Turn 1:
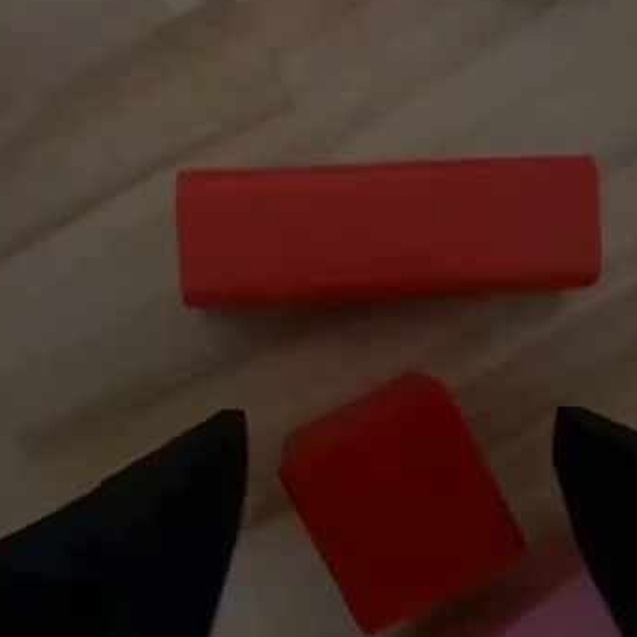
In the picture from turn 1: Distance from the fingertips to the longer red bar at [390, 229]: 1.5in.
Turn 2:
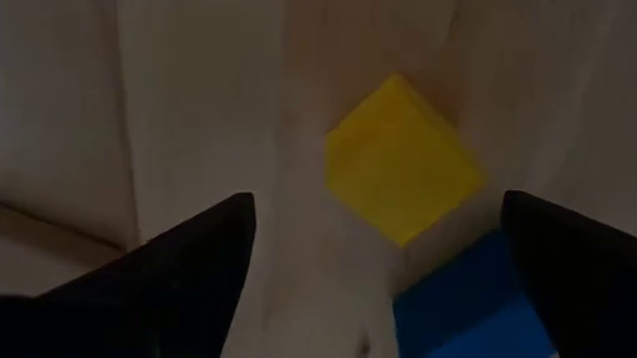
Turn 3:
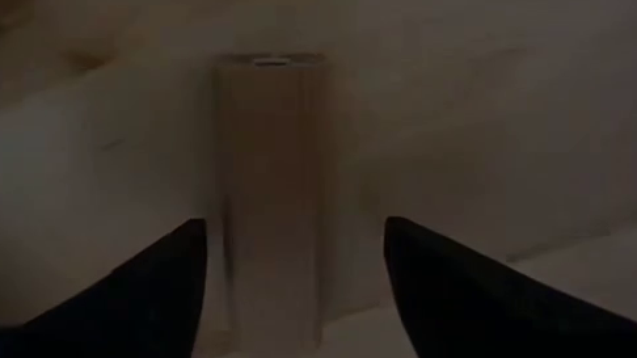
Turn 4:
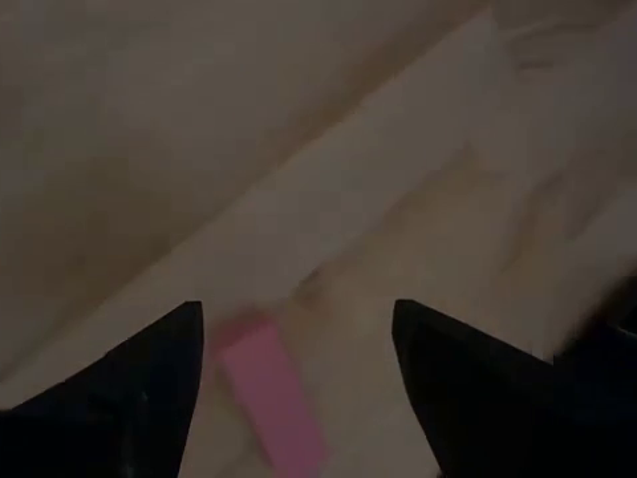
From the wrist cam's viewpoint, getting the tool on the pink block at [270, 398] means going down.
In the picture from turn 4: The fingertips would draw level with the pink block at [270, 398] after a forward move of 2.7in.
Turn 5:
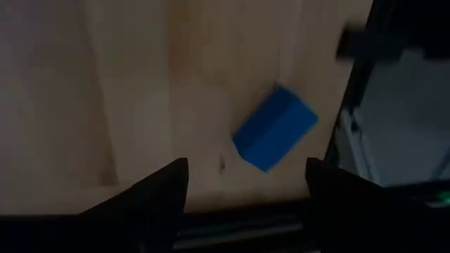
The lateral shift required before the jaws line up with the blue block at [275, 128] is 1.2in right.
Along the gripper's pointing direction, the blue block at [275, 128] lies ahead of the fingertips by 3.1in.
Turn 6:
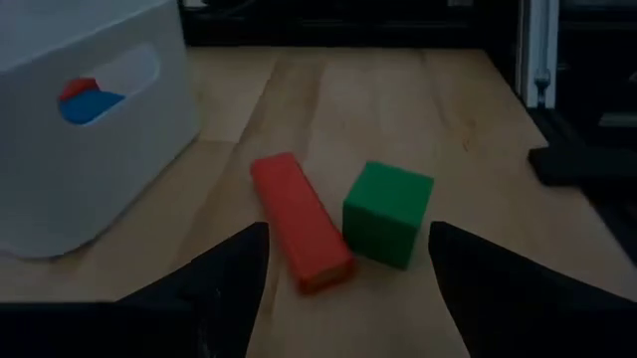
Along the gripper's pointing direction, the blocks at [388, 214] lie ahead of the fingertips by 0.6in.
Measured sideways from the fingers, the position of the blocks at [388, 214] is 0.6in right.
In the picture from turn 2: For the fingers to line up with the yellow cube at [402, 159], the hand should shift 0.2in right.
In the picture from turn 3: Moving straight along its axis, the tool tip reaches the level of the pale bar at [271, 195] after 0.2in.
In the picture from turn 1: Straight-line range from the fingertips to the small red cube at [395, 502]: 0.6in.
